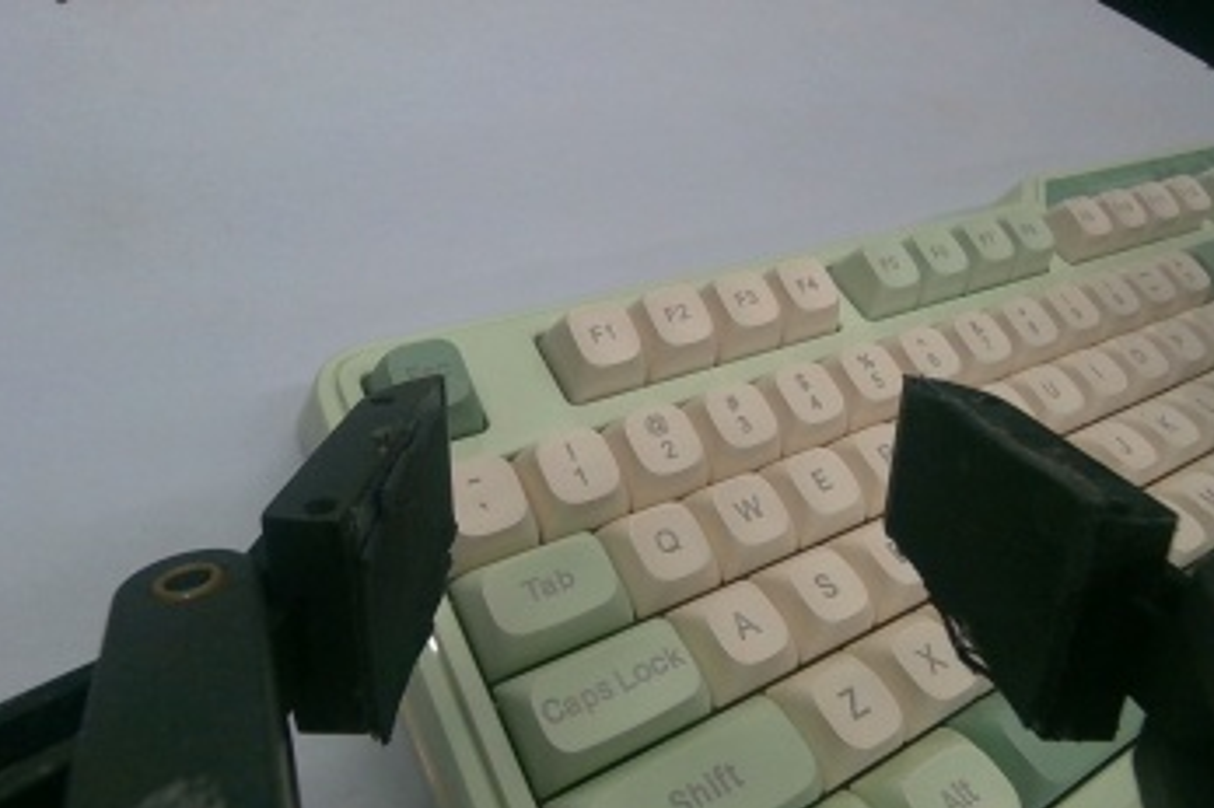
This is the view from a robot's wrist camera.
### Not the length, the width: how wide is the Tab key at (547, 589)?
approx. 0.016 m

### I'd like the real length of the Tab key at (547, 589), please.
approx. 0.026 m

